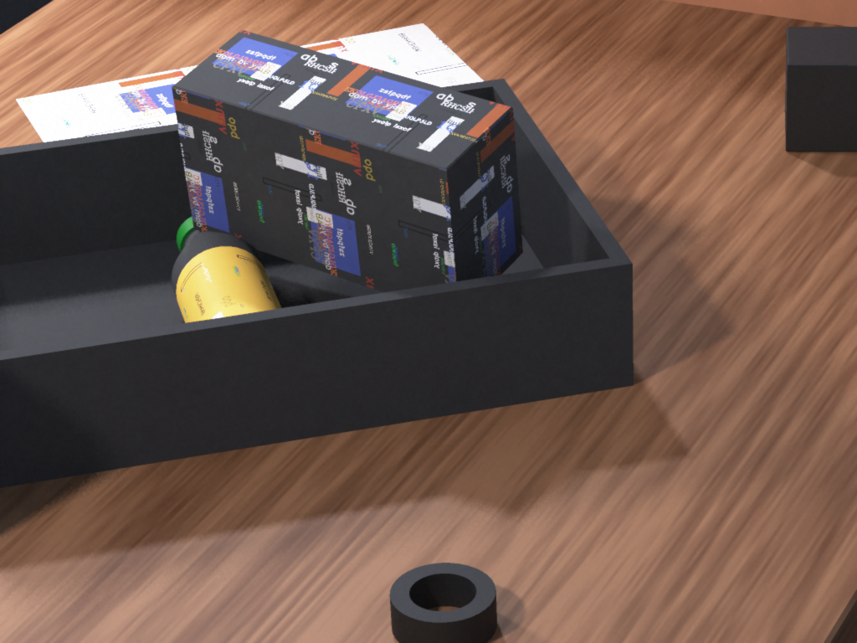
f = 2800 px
Depth reading at the box at pixel (348, 166)? Give it in m.
=> 1.52
Work out how far point (547, 182) is from the camera's viewpoint. Give it in m.
=> 1.61
Need depth of point (744, 343) from the camera. Give it in m.
=> 1.57
Kindly provide the distance between point (278, 59) and the box at pixel (348, 166). Give it in m.
=> 0.09
